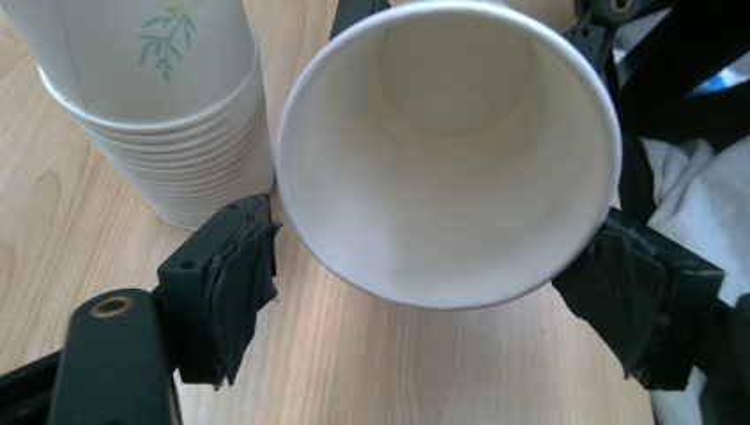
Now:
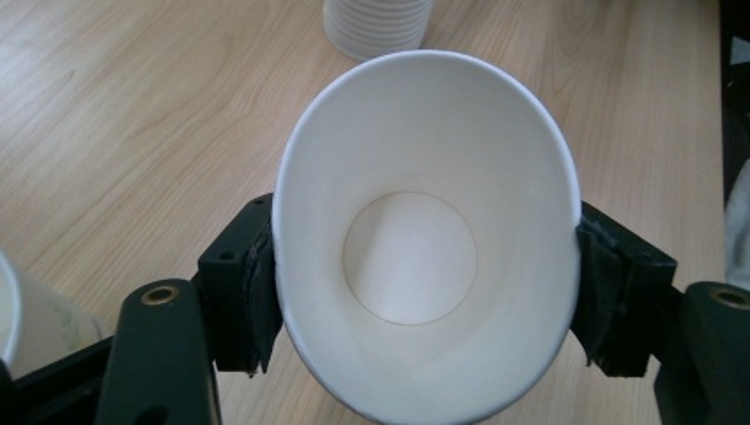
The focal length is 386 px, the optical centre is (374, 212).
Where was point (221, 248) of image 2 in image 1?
on the gripper
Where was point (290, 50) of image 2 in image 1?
[102, 243]
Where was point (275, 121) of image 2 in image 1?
hidden
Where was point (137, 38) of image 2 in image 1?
out of view
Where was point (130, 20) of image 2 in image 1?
out of view
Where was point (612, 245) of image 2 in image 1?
on the gripper
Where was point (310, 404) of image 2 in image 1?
out of view
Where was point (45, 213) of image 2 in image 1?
out of view
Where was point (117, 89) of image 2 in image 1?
out of view
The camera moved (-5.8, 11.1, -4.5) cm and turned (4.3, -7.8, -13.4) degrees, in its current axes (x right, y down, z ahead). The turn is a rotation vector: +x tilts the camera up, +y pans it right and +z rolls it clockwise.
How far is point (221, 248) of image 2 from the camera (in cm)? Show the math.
Match in image 1: it moves with the camera, so can't triangulate
Estimated depth ≈ 7.4 cm
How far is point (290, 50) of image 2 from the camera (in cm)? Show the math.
Match in image 1: (102, 243)
Lens distortion: small
Corrected for the turn = (102, 243) rotated by (-4.3, 7.8, 13.4) degrees = (170, 215)
Parallax in y = 215 − 50 = 165 px
Pixels from centre = 215 − 212 = 3 px
Depth = (focal length × move down − pixels from centre × move ahead) / parallax = (386 × 11.1 − 3 × (-4.5)) / 165 = (4284.6 − (-13.5)) / 165 = 4298.1 / 165 = 26.0 cm
